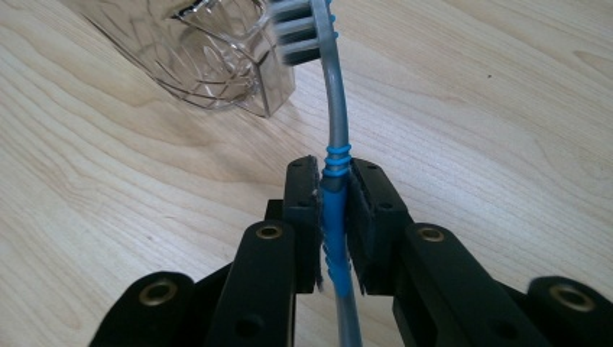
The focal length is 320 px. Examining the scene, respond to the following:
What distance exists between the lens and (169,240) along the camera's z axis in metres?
0.182

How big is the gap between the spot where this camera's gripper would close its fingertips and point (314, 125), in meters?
0.085

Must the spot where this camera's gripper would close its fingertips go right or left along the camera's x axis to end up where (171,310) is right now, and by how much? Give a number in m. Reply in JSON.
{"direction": "left", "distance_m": 0.032}

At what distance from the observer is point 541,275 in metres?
0.163

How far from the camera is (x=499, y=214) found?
171mm

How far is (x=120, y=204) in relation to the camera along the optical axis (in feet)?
0.619

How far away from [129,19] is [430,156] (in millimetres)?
158

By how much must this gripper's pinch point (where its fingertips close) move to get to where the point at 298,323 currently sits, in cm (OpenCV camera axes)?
(-1.3, 7.3, 5.5)

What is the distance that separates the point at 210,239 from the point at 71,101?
5.29 inches

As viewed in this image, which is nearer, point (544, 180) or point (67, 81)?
point (544, 180)

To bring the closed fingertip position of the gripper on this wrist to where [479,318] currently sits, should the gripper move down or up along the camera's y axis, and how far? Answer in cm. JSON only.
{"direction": "down", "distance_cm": 1.7}

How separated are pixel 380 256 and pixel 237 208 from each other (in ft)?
0.390

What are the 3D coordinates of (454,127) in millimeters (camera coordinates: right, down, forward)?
(87, -26, 183)

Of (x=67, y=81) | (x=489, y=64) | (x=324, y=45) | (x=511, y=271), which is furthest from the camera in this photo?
(x=67, y=81)

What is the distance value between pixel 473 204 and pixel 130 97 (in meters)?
0.219

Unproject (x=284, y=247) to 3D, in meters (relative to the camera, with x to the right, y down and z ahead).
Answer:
(-0.005, 0.016, 0.068)

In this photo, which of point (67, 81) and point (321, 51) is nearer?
point (321, 51)

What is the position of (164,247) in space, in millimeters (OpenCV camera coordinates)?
(-82, 43, 181)

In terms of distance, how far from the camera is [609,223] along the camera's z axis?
16.6cm

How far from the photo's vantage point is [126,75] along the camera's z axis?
20.7cm

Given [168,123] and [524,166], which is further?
[168,123]

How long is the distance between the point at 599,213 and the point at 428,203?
0.089m

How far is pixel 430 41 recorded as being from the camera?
0.640 ft

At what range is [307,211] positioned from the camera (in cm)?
7.8

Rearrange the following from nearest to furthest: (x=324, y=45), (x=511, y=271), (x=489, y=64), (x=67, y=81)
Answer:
(x=324, y=45) < (x=511, y=271) < (x=489, y=64) < (x=67, y=81)

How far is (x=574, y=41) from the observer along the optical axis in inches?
7.40

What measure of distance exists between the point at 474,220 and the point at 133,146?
206mm
